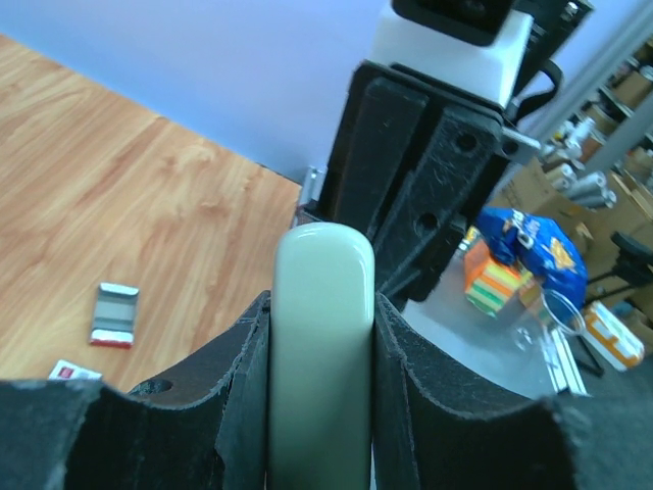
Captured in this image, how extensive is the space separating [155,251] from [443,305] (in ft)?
1.528

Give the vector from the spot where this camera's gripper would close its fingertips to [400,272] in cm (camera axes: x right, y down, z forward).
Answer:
(3.1, -0.8, 2.5)

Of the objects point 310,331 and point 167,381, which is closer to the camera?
point 167,381

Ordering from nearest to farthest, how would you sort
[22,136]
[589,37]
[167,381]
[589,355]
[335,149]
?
[167,381] < [335,149] < [22,136] < [589,37] < [589,355]

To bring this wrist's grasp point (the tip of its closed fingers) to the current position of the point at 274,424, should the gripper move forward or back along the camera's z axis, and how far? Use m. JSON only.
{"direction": "back", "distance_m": 0.040}

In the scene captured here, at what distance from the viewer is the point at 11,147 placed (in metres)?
0.534

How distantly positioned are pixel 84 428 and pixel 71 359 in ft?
1.446

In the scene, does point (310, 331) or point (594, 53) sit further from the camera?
point (594, 53)

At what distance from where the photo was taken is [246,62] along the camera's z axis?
712 mm

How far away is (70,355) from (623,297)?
3.330 metres

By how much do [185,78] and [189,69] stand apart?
0.017m

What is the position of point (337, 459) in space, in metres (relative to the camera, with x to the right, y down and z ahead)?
(0.003, 0.053, 0.108)

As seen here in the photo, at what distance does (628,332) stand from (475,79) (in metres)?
3.217

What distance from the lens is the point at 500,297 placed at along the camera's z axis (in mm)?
792

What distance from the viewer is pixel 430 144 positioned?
16.2 cm

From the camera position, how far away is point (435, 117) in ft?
0.545

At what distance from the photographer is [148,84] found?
29.39 inches

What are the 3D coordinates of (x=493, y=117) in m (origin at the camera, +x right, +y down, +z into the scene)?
(0.062, -0.047, 0.164)

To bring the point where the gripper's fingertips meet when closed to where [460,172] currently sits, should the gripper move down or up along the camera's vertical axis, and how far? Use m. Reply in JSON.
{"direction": "up", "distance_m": 0.046}

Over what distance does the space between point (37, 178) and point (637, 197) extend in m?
3.115

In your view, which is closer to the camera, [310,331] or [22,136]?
[310,331]

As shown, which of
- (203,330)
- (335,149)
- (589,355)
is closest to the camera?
(335,149)

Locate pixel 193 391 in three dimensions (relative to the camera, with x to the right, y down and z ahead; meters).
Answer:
(-0.021, 0.024, 0.070)

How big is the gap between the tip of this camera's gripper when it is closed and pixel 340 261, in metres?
0.037

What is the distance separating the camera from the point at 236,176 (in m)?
0.710

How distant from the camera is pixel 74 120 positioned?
0.617 meters

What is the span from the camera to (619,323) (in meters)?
2.774
